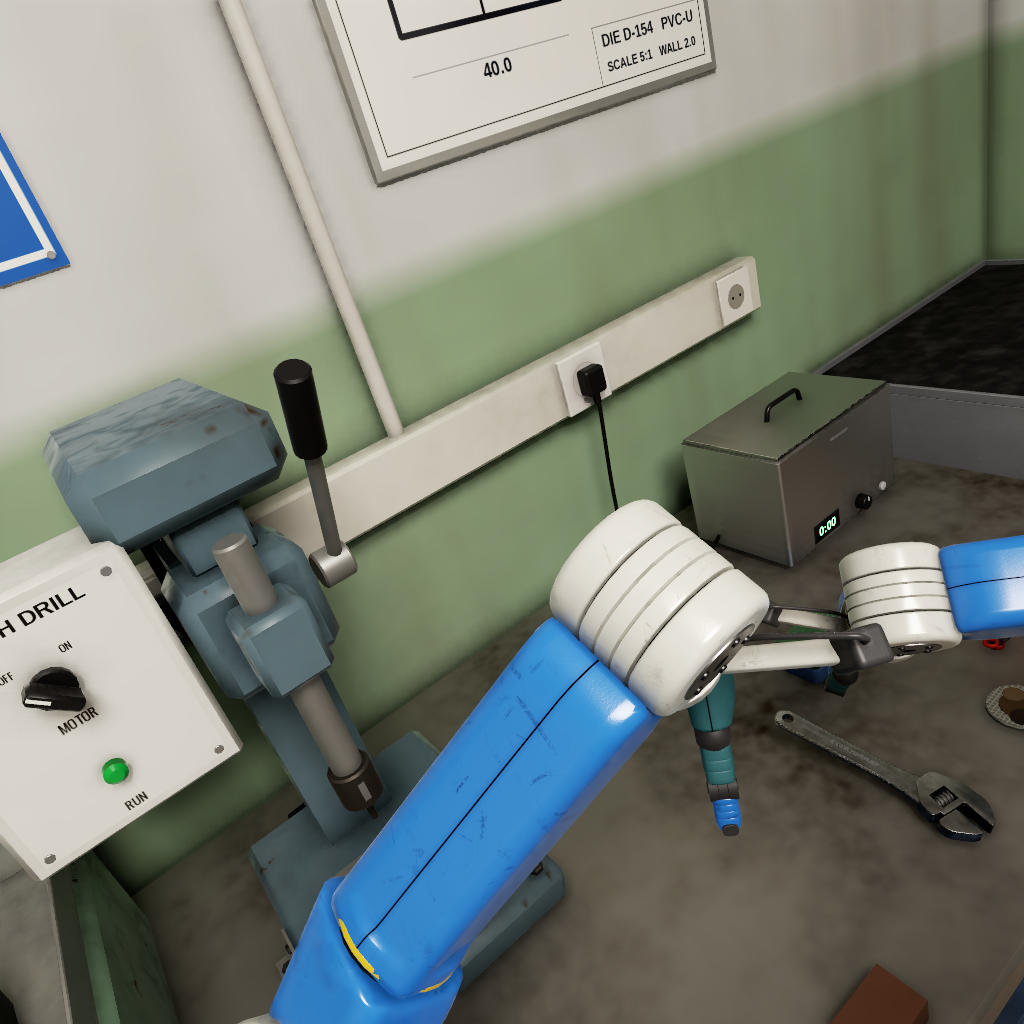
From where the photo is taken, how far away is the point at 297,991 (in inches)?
14.56

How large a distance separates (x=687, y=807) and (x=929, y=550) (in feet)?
1.348

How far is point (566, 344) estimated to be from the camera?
43.83 inches

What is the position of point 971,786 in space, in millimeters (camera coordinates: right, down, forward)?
(444, 265, 727)

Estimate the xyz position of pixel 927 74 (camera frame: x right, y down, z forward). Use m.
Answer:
(0.813, -0.856, 1.472)

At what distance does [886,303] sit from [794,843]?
1242 millimetres

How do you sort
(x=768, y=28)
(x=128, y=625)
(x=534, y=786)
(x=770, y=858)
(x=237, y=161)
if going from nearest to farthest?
1. (x=534, y=786)
2. (x=128, y=625)
3. (x=770, y=858)
4. (x=237, y=161)
5. (x=768, y=28)

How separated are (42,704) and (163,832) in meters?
0.500

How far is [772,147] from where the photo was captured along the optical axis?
126.9 centimetres

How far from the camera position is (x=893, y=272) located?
5.119ft

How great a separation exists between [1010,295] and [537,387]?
1129 mm

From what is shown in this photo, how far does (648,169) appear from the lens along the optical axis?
1127 millimetres

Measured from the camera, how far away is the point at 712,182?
1.208 metres

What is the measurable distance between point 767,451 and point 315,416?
69.5 centimetres

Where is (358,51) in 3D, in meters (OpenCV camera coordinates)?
(-0.172, -0.515, 0.841)

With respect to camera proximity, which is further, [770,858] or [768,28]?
[768,28]

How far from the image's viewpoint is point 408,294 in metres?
0.951

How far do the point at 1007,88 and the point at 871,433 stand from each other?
1.032 m

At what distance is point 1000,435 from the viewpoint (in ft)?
3.960

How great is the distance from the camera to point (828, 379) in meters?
1.177

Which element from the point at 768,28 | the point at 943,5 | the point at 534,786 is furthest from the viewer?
the point at 943,5

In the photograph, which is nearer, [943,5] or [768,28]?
[768,28]

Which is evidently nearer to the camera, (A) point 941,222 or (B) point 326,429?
(B) point 326,429
